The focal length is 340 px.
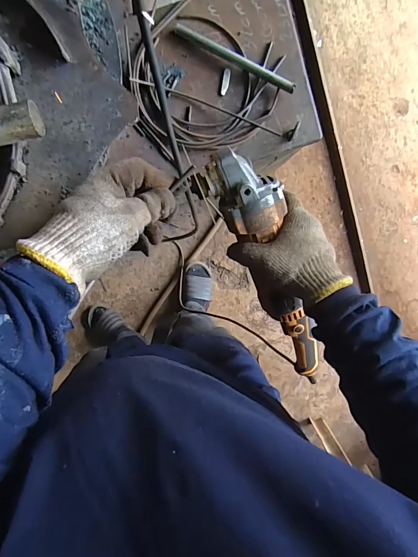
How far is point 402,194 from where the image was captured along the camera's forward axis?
1272mm

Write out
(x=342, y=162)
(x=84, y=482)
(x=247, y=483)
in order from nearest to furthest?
(x=247, y=483), (x=84, y=482), (x=342, y=162)

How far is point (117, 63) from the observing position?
1.251 feet

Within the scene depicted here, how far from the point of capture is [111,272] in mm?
1214

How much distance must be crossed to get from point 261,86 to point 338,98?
0.71 m

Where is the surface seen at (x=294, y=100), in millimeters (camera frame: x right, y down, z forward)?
(170, -354, 680)

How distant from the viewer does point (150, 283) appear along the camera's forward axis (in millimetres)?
1235

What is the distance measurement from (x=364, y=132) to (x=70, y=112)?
1187mm

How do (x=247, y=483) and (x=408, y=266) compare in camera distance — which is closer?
(x=247, y=483)

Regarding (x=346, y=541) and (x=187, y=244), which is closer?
(x=346, y=541)

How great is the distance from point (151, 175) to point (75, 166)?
95 millimetres

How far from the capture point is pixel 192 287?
3.857 feet

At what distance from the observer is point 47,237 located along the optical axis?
0.27m

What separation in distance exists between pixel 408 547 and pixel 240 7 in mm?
823

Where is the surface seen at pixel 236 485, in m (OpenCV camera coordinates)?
(0.015, 0.111, 0.183)

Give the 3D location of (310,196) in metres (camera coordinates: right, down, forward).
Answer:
(0.367, -0.298, 1.230)

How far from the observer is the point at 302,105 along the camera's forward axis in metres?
0.68

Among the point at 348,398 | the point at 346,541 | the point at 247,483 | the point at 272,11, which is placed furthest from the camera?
the point at 272,11

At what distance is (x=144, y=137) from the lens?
68.1 centimetres

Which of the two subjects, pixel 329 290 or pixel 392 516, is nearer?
pixel 392 516

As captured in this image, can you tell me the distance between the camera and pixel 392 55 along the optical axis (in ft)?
4.13

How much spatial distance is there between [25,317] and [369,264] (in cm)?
124.0

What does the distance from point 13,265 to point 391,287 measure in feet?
4.37
